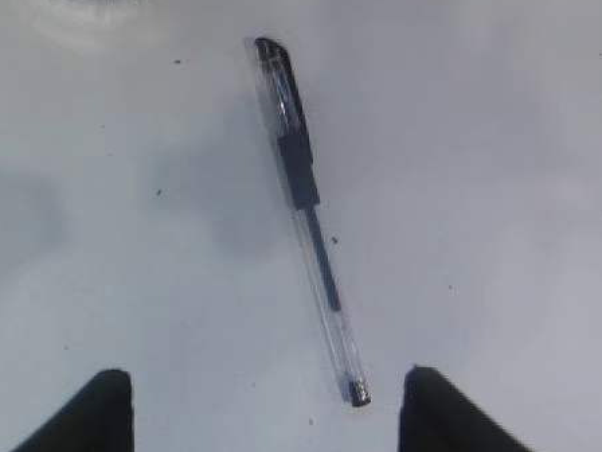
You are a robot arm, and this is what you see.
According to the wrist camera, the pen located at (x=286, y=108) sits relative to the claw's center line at 3 cm up.
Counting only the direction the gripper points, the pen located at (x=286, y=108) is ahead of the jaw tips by 16 cm.
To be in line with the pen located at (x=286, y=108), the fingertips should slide 1 cm to the right.
